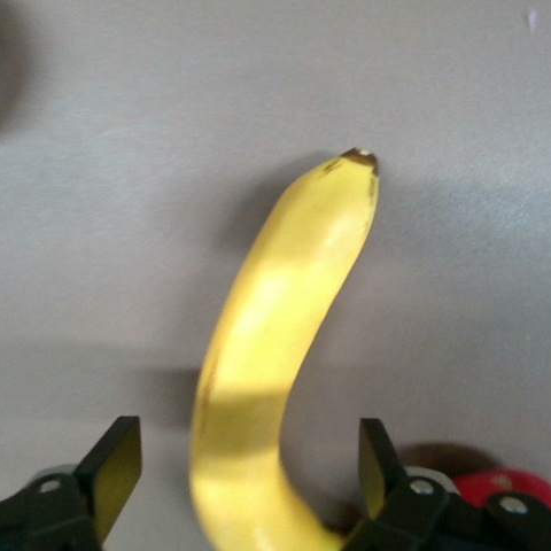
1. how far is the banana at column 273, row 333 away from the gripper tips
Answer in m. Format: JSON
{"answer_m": 0.045}
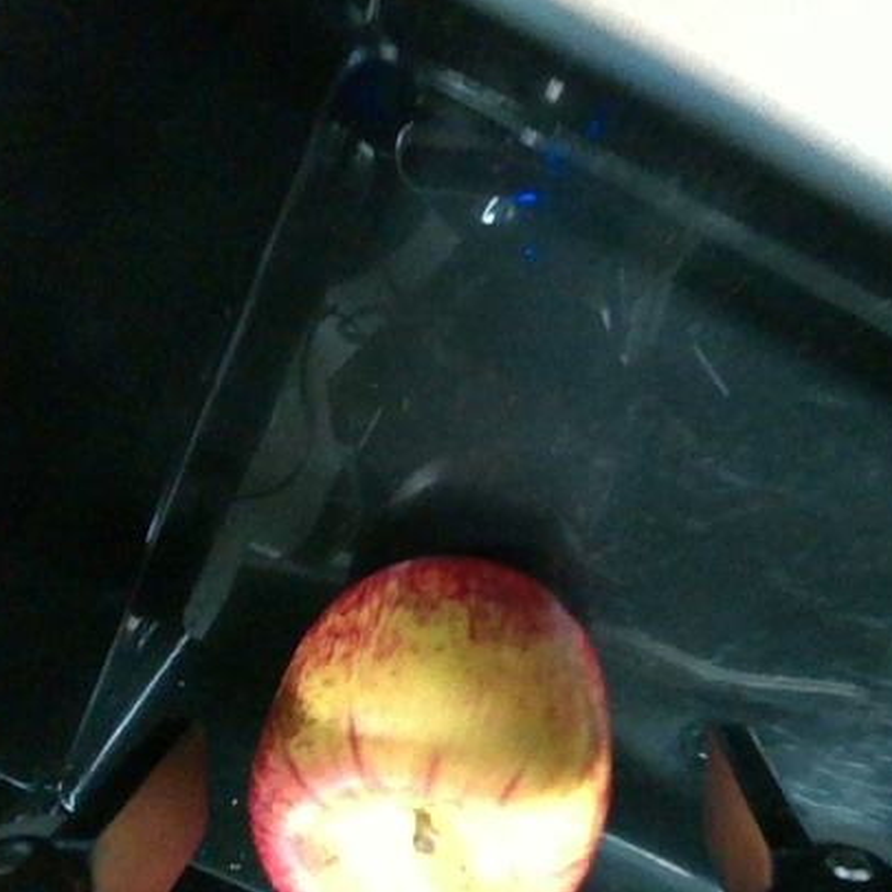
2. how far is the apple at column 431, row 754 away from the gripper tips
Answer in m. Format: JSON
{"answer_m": 0.023}
